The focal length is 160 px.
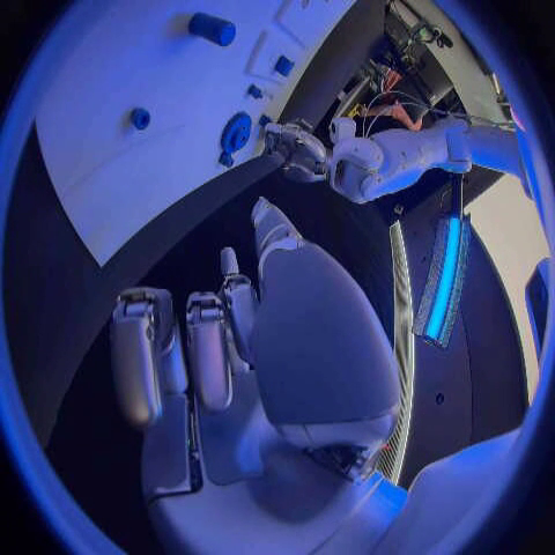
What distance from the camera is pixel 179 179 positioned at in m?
0.186

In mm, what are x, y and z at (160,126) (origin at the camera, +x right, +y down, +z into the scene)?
(-109, -116, 99)

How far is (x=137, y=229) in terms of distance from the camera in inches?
6.42

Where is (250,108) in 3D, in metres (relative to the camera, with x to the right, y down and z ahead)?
(-0.038, -0.219, 0.195)

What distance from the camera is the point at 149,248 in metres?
0.225

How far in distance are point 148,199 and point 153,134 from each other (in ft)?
0.252

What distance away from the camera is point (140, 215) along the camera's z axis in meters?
0.155

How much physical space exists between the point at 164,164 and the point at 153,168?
1.7 centimetres

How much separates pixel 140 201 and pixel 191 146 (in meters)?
0.086

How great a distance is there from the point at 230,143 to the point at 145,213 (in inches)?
6.12

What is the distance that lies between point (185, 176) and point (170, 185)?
0.027 m

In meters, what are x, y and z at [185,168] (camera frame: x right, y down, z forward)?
(-0.125, -0.123, 0.180)

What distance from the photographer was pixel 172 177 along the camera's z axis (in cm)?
16.9

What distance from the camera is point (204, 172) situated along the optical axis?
22.7 cm

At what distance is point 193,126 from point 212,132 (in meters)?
0.041

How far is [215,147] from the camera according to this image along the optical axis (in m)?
0.204

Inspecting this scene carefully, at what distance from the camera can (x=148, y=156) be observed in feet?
0.367

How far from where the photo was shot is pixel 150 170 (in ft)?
0.417
